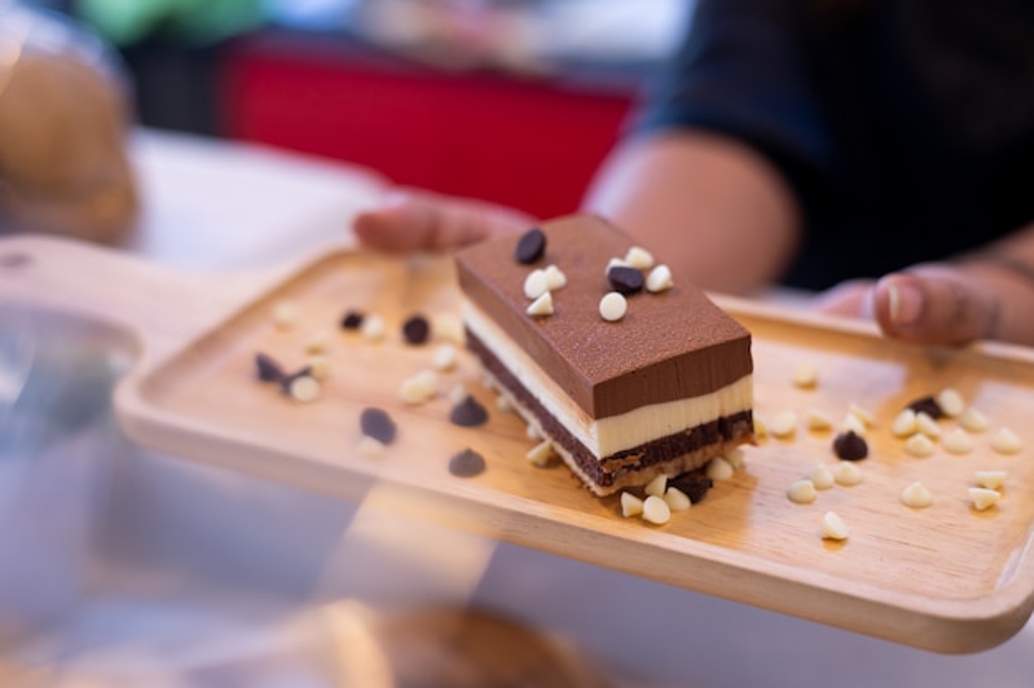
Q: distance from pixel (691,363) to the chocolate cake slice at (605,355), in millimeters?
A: 23 mm.
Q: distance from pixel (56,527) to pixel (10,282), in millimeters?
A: 85 mm.
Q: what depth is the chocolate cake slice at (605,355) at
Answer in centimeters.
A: 42.9 cm.
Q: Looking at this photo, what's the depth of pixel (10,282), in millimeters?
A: 472 mm.
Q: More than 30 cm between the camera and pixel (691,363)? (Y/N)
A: Y.
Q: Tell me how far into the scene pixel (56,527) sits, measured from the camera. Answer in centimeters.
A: 42.4 cm.
